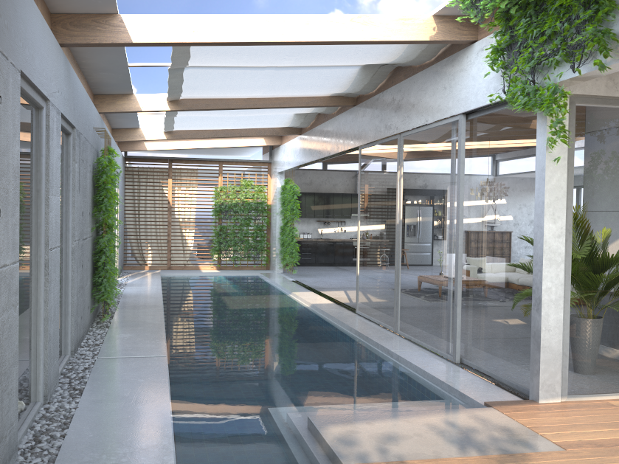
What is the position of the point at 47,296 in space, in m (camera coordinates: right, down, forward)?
(-2.14, 0.53, 5.31)

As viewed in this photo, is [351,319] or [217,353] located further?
[351,319]

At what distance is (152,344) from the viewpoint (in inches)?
308

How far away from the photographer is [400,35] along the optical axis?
21.8 feet

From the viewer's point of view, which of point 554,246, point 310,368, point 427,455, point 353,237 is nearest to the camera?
point 427,455

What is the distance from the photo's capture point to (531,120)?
5992 mm

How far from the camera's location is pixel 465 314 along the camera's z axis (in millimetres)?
7194

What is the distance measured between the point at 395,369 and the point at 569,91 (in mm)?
3440

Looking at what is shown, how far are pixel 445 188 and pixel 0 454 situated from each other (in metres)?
5.37

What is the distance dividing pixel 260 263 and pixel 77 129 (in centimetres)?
1179

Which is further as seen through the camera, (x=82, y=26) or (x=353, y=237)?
(x=353, y=237)

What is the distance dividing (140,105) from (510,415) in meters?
7.29

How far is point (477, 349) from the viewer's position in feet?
22.7

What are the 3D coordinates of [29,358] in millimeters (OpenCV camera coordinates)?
(-2123, 955, 4906)

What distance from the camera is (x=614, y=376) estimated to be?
5886 millimetres

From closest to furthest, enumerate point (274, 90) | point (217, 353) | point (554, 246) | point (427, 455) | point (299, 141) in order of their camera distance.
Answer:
point (427, 455) < point (554, 246) < point (217, 353) < point (274, 90) < point (299, 141)

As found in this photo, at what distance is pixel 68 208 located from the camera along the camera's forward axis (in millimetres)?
6923

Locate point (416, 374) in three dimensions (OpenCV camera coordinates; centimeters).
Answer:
(113, 151, 695)

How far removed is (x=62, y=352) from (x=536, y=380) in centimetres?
462

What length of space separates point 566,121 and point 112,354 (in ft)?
17.1

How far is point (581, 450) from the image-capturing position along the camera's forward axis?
14.9 feet

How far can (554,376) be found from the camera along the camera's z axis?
5.68 metres

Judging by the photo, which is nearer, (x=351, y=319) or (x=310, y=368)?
(x=310, y=368)
